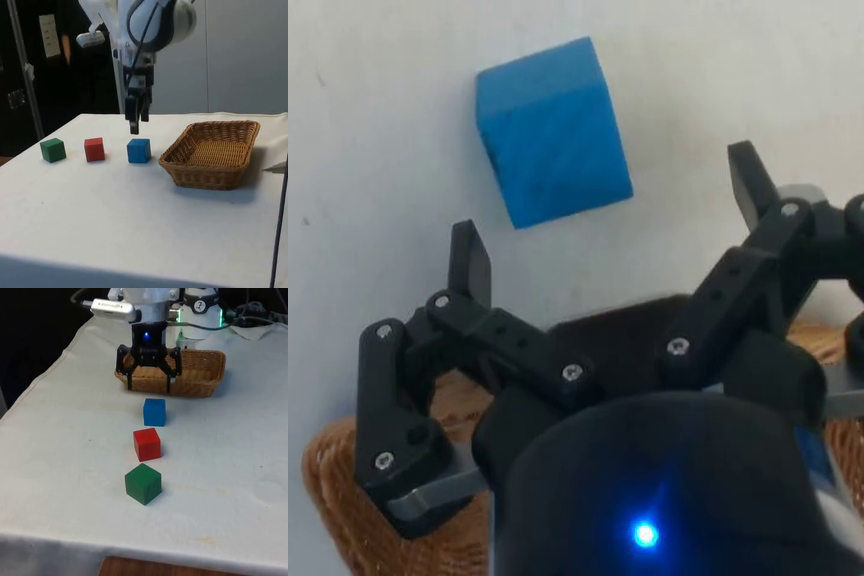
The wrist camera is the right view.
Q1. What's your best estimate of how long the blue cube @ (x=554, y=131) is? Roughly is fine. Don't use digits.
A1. seven centimetres

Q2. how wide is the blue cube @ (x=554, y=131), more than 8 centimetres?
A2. no

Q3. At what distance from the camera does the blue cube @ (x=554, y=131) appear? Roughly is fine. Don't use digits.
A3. twenty-six centimetres

